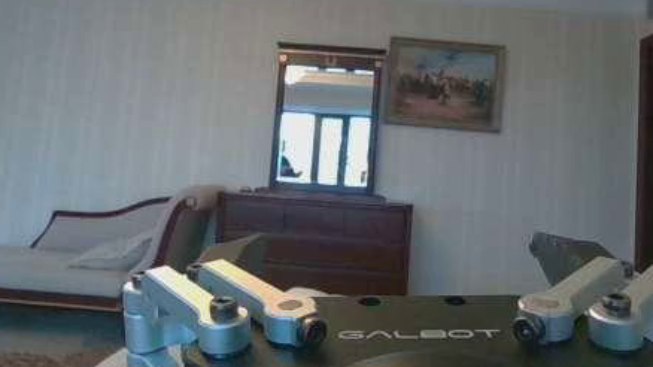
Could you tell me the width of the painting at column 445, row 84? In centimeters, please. About 80.7 centimeters, judging by the image.
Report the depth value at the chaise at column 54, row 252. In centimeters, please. It's 362.6 centimeters away.
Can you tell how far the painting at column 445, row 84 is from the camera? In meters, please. Around 4.022 meters.
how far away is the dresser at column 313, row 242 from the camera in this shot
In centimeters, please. I'd say 342.1 centimeters.
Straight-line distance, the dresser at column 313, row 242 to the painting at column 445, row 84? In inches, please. roughly 55.2 inches
